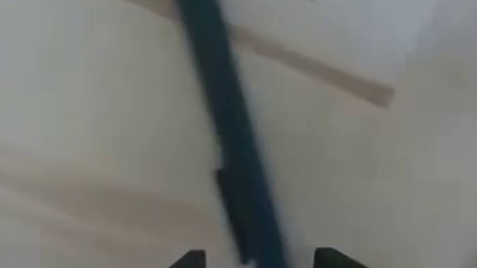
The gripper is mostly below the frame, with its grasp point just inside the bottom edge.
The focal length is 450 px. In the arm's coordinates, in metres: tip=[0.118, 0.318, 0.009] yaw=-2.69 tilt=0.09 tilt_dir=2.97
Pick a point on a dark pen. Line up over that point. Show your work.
Dark pen: at (224, 144)
Going straight down, the gripper lands at: (250, 224)
Gap right in the image ≈ -0.008 m
Gap up in the image ≈ 0.023 m
Image right, in the arm's axes = (cos(yaw), sin(yaw)) = (cos(-2.69), sin(-2.69)) = (-0.900, -0.436)
Image up, in the arm's axes = (-sin(yaw), cos(yaw)) = (0.436, -0.900)
Move = gap right * image right + gap up * image up = -0.008 * (-0.900, -0.436) + 0.023 * (0.436, -0.900) = (0.017, -0.017) m
Goal = tip + move = (0.118, 0.318) + (0.017, -0.017) = (0.135, 0.301) m
Distance to move = sqrt(0.017^2 + (-0.017)^2) = 0.024 m
Already lined up (within 0.02 m)? 0.024 >= 0.02, so no
